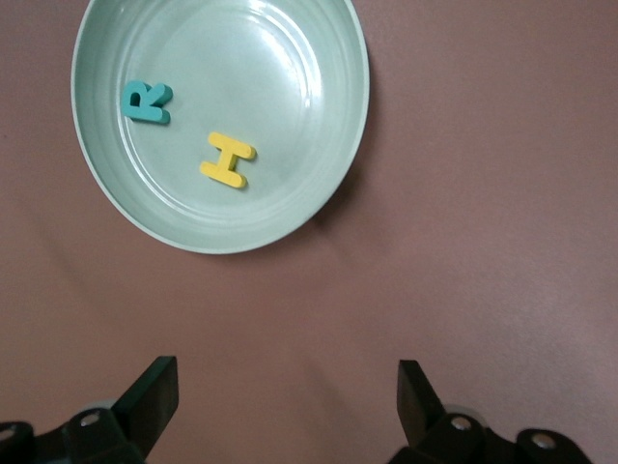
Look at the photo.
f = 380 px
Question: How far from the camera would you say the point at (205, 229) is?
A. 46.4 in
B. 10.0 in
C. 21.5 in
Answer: B. 10.0 in

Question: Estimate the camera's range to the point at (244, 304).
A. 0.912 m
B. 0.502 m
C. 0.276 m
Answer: C. 0.276 m

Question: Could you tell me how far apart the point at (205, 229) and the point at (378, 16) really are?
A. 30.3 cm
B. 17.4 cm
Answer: B. 17.4 cm

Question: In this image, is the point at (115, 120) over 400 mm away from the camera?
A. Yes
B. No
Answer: B. No

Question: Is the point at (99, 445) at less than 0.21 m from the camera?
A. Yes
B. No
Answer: A. Yes

